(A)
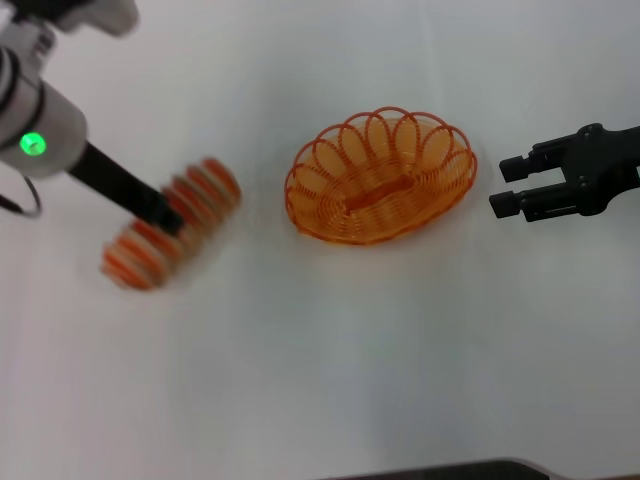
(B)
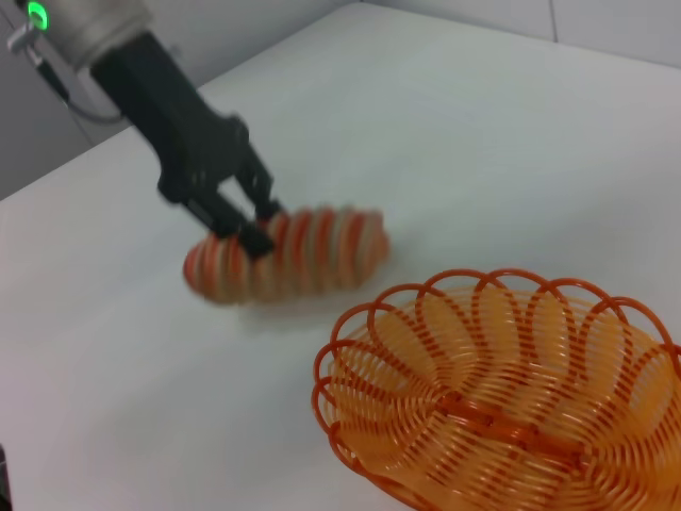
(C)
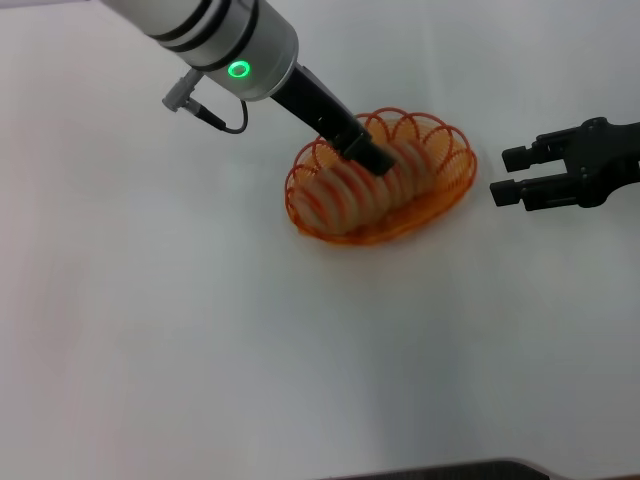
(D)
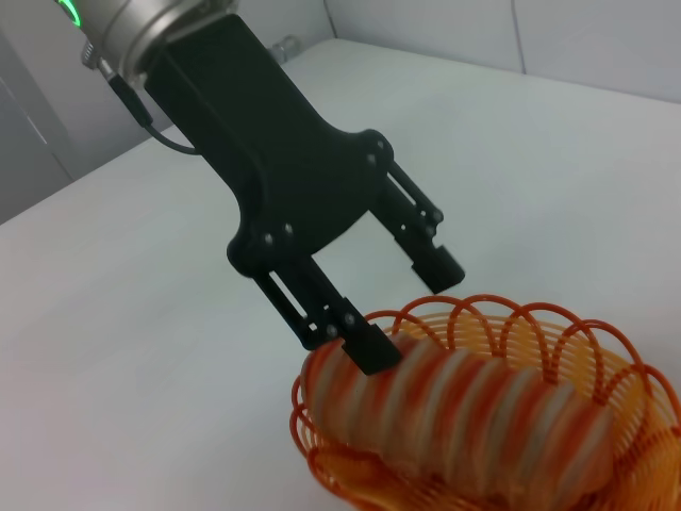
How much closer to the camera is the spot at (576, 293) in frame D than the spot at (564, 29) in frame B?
0.233 metres

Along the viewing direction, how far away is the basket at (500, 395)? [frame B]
Around 0.425 metres

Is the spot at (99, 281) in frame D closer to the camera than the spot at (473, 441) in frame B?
No

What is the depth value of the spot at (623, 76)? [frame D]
Around 0.655 metres

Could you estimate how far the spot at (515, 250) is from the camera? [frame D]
Around 0.550 metres

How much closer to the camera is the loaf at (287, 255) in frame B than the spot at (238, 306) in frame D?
0.097 metres

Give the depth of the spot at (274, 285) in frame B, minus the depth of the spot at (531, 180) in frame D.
-0.086 metres

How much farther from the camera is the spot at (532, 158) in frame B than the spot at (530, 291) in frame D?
0.100 metres

